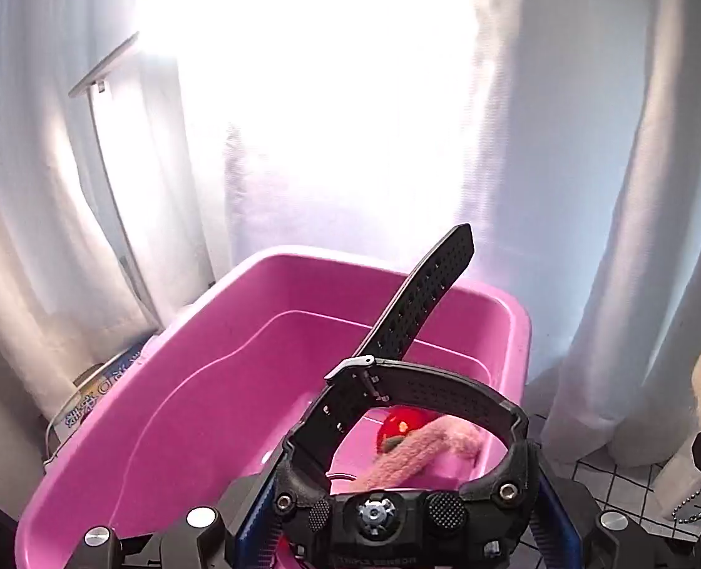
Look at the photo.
Question: In this image, is the black wristwatch at (x=390, y=527) over 10 centimetres away from the camera?
Answer: Nope

Question: In this image, is the pink plastic tub at (x=115, y=464) over 9 centimetres away from the camera?
Answer: Yep

Question: In this image, is the point at (x=392, y=272) over 10 centimetres away from the camera?
Answer: Yep

Question: In this image, is the point at (x=87, y=350) over 35 centimetres away from the camera?
Answer: Yep

